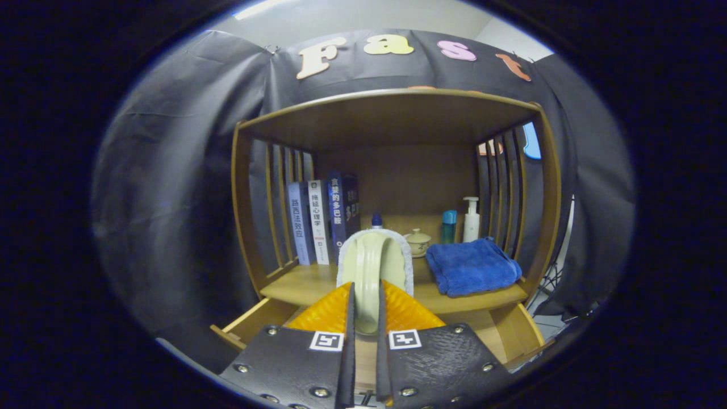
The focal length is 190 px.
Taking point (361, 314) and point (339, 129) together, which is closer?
point (361, 314)

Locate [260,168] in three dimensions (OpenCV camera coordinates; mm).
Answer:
(-437, -203, 656)

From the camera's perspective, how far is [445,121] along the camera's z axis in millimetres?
324

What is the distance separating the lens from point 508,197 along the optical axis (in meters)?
0.334

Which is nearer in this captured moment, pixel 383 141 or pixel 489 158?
pixel 489 158

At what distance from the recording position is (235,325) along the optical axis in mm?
196

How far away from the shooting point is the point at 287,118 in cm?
27.9

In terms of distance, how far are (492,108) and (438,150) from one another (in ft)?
1.023

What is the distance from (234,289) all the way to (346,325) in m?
0.769

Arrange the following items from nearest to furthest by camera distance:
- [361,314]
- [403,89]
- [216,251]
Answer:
[361,314] → [403,89] → [216,251]

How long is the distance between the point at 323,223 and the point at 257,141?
21.95 inches

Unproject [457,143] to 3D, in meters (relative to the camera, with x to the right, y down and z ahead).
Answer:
(0.278, -0.244, 0.492)

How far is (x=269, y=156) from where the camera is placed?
36.9 cm

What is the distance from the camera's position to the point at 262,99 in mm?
621

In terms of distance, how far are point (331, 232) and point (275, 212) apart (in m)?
0.155

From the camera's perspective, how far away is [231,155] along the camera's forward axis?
556 millimetres

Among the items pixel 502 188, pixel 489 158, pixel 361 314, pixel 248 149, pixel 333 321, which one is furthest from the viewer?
pixel 489 158

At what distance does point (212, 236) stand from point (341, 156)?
0.569 m

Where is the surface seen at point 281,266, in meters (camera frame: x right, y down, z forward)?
(-0.209, 0.152, 0.399)

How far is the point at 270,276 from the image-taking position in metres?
0.351

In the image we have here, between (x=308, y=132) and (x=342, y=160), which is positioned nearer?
(x=308, y=132)

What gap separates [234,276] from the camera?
56.9cm

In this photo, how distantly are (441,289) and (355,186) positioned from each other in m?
0.401
